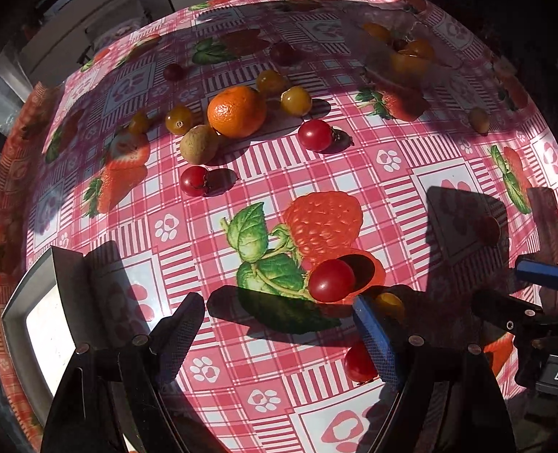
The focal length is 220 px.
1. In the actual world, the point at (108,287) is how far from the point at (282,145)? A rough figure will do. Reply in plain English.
The distance is about 16 centimetres.
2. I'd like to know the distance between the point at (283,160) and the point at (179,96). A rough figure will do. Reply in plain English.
About 12 centimetres.
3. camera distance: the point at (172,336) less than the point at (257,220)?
yes
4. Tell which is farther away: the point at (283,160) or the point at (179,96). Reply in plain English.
The point at (179,96) sits farther back.
